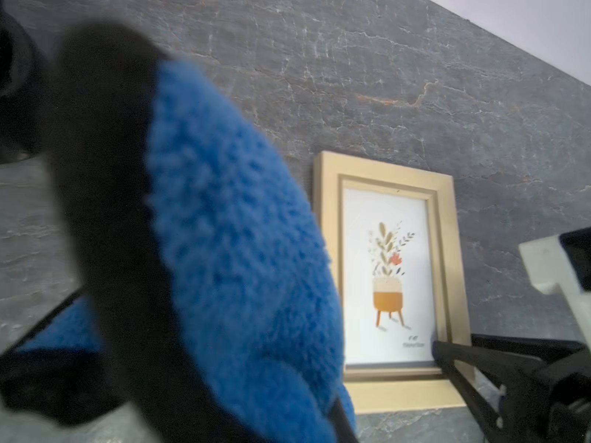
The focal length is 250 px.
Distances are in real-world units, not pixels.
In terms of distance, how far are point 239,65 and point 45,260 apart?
223 mm

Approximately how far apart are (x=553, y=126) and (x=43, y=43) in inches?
23.34

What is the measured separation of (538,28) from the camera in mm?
372

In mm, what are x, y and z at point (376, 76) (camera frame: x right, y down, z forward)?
(91, -155, 289)

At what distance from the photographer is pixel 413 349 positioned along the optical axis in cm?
21.7

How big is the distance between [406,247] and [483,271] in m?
0.108

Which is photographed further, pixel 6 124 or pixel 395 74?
pixel 395 74

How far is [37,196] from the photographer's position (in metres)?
0.170

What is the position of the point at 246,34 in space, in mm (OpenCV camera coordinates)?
(-50, -180, 250)

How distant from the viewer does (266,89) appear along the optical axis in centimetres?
24.4

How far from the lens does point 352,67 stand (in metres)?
0.282

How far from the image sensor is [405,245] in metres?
0.233

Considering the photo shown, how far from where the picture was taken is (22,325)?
15.4cm

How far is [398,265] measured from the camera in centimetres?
22.7

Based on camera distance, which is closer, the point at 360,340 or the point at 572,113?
the point at 360,340

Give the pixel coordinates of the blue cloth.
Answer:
(237, 249)

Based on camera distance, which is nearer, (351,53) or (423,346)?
(423,346)

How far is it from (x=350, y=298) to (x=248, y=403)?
16.3 centimetres
